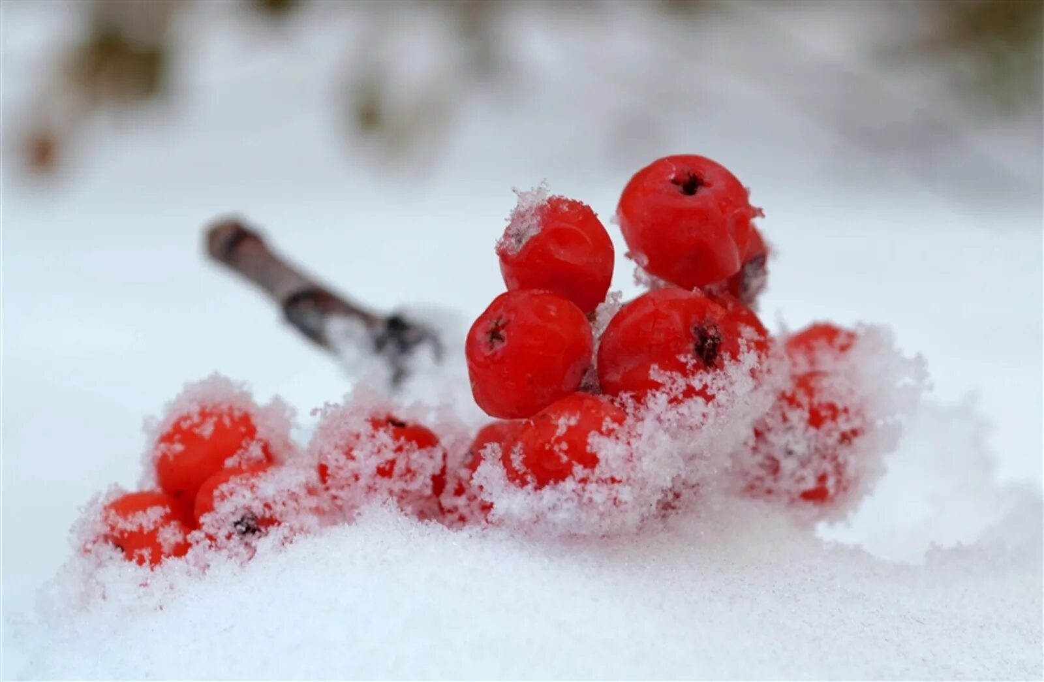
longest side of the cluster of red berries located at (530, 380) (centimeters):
5
